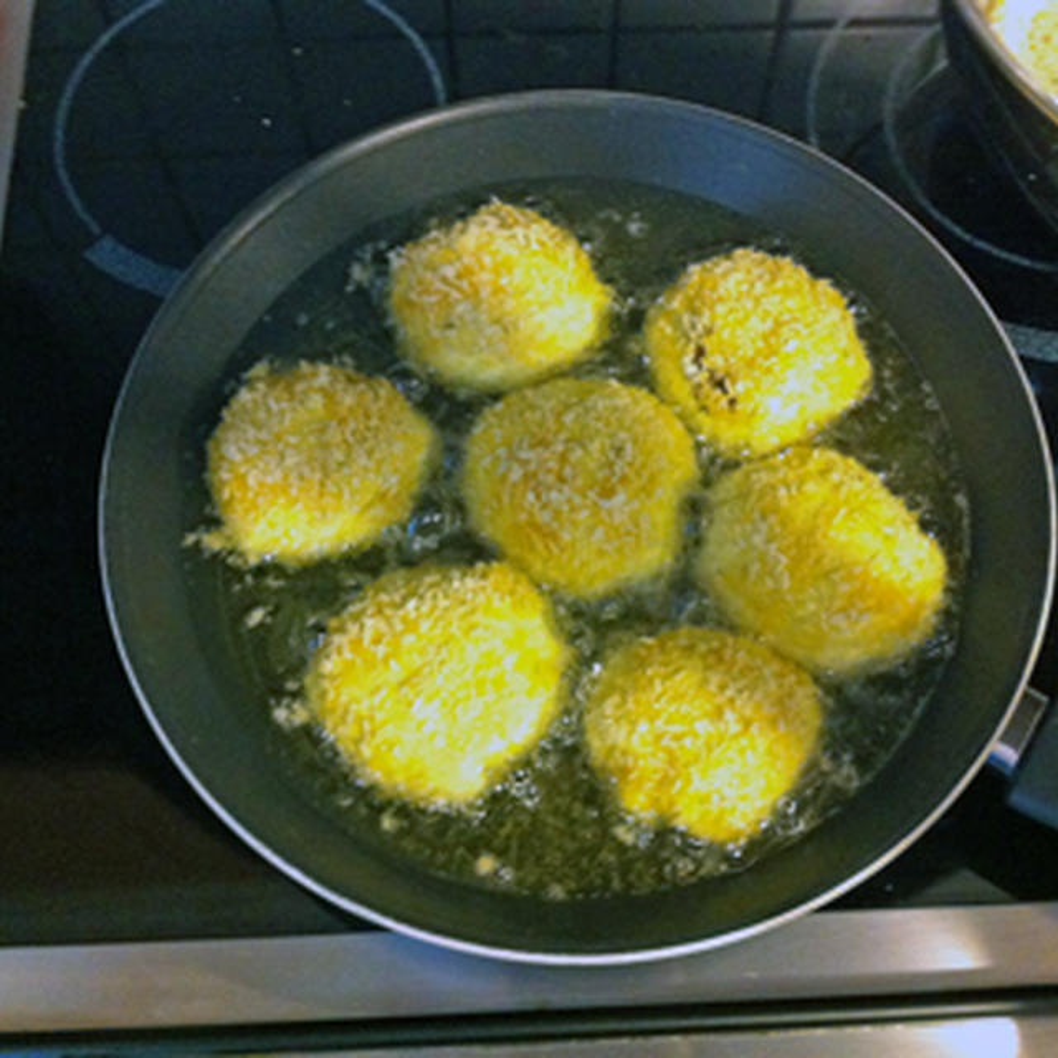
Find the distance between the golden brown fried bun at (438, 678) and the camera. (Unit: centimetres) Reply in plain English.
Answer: From where the picture was taken, the golden brown fried bun at (438, 678) is about 50.2 centimetres away.
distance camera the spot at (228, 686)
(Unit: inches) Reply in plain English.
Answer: Looking through the camera, the spot at (228, 686) is about 20.4 inches away.
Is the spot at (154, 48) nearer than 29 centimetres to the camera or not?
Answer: No
